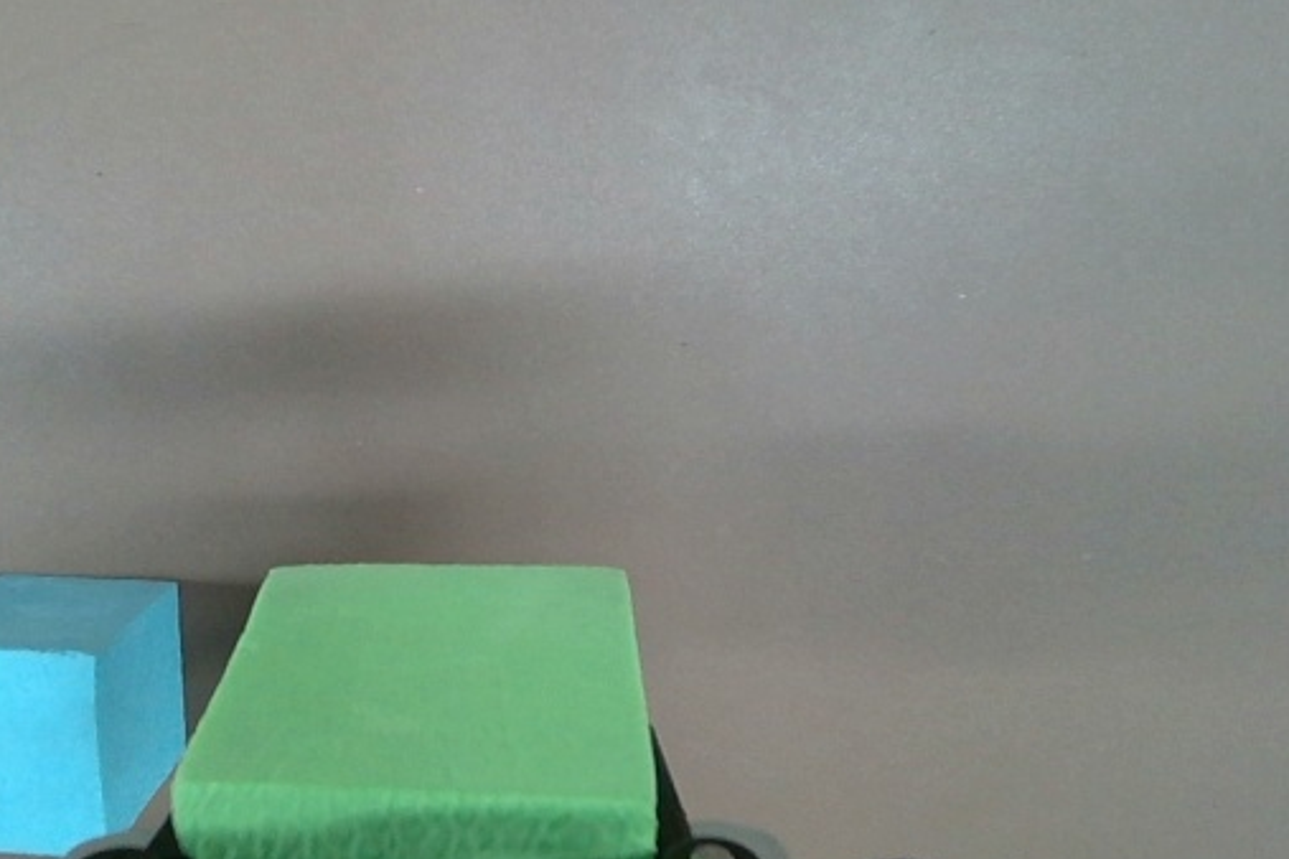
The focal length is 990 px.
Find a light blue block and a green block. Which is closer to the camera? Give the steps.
Light blue block: at (29, 700), depth ≈ 25.7 cm
Green block: at (413, 784), depth ≈ 11.4 cm
Depths: 11.4 < 25.7
Answer: green block
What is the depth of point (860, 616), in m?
0.30
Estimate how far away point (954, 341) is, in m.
0.28
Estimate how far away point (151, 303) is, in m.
0.30
